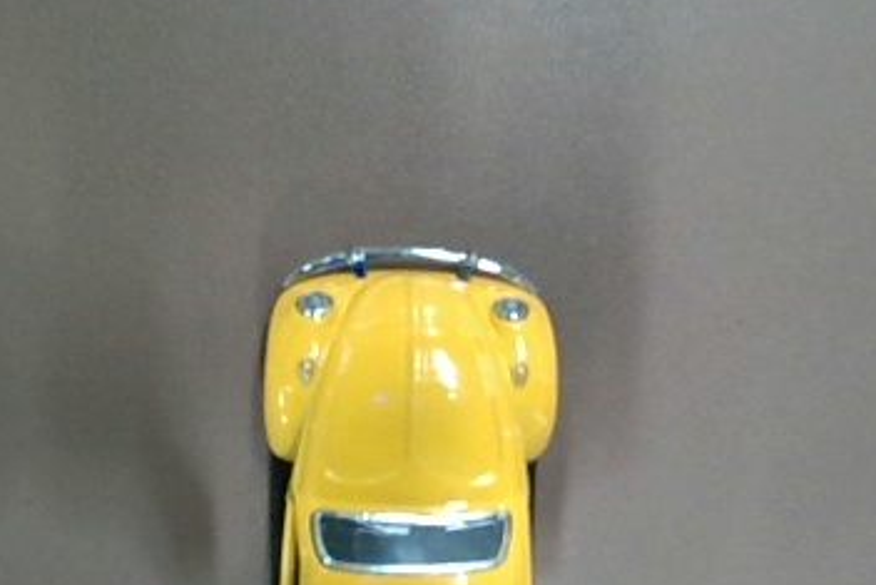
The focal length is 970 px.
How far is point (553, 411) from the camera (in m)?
0.158
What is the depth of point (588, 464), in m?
0.176
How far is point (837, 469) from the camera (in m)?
0.182
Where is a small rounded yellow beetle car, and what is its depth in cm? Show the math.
Position in the image: (401, 558)
Endpoints: (279, 560), (531, 560)
Size in pixels = 531 − 279 = 252 px
True size ≈ 3.9 cm
Depth = focal length × true size / size in pixels = 970 × 3.9 / 252 = 15.0 cm
